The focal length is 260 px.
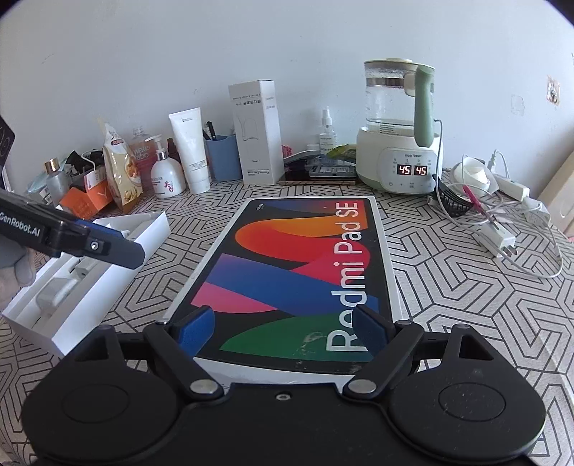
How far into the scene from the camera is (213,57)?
0.489m

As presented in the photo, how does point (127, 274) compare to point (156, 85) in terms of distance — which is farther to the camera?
point (156, 85)

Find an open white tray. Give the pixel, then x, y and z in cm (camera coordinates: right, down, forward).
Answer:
[112, 293], at (-19.6, 5.0, 25.9)

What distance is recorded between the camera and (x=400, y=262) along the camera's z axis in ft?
0.900

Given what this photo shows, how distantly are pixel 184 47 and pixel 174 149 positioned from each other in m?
0.266

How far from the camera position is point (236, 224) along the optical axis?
0.987 feet

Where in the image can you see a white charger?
(53, 291)

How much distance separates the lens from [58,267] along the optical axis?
29.2 cm

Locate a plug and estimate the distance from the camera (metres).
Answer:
[498,232], 0.249 metres

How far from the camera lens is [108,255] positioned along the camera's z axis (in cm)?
14.4

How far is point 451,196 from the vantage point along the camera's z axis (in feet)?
1.121

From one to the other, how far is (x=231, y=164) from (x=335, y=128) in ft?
0.820

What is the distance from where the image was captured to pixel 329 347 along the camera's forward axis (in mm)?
151

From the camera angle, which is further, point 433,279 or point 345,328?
point 433,279

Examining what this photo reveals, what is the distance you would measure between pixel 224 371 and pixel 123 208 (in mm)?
491

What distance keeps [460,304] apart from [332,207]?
18.2cm

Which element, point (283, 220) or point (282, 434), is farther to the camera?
point (283, 220)

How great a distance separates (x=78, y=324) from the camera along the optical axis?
20.1 cm

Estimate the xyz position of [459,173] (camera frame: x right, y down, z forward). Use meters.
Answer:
(0.335, -0.144, 0.411)

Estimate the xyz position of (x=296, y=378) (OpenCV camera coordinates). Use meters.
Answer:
(0.008, 0.071, 0.135)

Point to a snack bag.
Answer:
(120,168)
